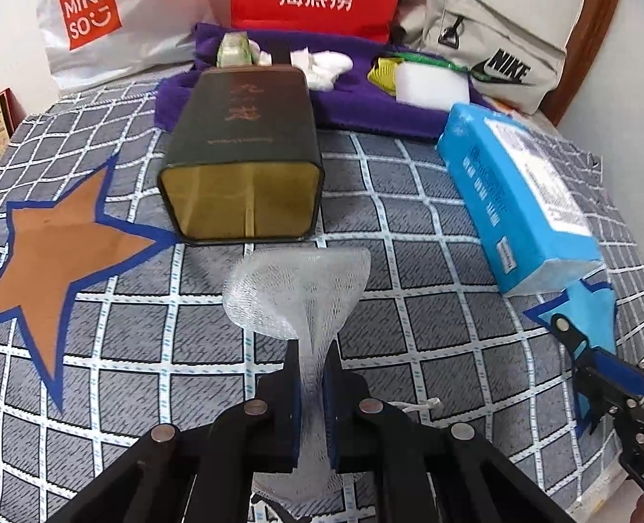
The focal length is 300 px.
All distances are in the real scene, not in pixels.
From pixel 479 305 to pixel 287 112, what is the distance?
16.5cm

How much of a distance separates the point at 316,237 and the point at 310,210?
2.7cm

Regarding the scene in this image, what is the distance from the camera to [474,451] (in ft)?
0.18

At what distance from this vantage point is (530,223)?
0.487 feet

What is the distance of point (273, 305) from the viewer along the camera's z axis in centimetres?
11.9

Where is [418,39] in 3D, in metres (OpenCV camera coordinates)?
(0.155, -0.350, 0.353)

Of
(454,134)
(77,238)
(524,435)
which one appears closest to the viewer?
(524,435)

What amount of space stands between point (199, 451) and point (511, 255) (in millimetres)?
198

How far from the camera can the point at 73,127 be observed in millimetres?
216

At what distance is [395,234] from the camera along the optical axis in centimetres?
19.2

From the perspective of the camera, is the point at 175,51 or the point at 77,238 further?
the point at 175,51

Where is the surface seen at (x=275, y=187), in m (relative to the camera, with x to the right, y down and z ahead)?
(-0.022, -0.036, 0.139)

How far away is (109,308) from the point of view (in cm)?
13.6

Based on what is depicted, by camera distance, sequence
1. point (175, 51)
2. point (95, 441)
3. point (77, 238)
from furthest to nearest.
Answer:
point (175, 51) > point (77, 238) > point (95, 441)

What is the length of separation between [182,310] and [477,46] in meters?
0.51

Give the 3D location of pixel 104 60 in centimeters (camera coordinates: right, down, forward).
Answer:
(-27.2, -26.3, 23.4)

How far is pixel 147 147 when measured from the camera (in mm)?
204

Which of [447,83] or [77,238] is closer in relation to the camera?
[77,238]

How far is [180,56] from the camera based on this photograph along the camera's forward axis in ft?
0.94

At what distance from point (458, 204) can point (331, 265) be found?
146 millimetres

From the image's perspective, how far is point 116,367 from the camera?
0.391 ft

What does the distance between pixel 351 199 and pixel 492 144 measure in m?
0.12

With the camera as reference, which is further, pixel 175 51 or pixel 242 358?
pixel 175 51
